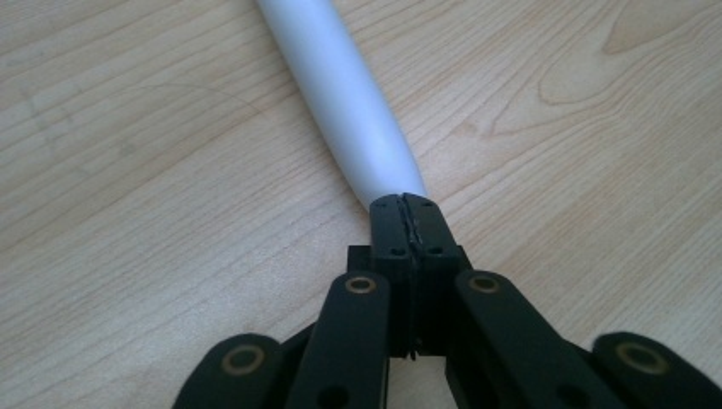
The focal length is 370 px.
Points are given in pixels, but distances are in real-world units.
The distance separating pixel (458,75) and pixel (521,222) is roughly 2.5 inches.
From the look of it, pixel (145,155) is 5.1 inches from the camera.
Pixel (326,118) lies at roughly 5.0 inches from the camera.
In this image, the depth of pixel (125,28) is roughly 5.7 inches.
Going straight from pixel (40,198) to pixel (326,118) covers 3.9 inches.
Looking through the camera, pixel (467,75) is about 6.0 inches away.
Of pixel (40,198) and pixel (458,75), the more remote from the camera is pixel (458,75).
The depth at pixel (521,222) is 5.3 inches.
